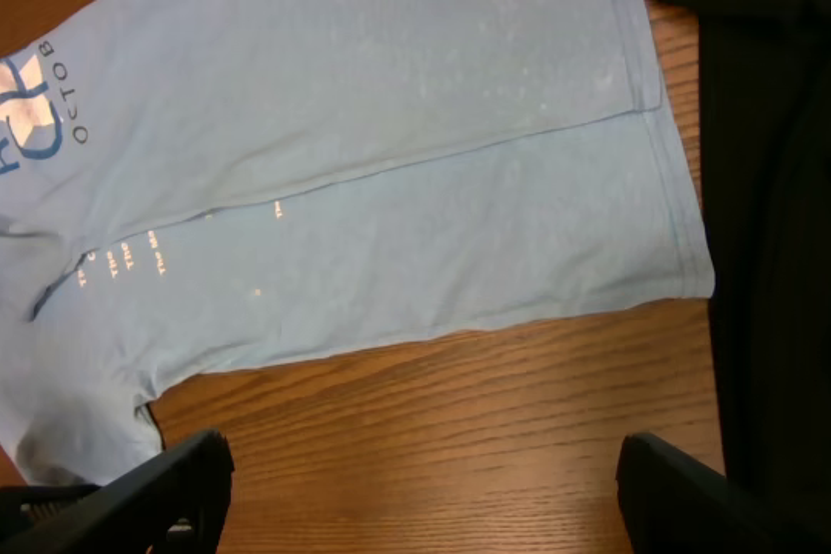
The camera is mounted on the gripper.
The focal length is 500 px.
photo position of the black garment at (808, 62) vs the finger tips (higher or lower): higher
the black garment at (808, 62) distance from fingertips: 27 centimeters
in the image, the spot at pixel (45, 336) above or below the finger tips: above
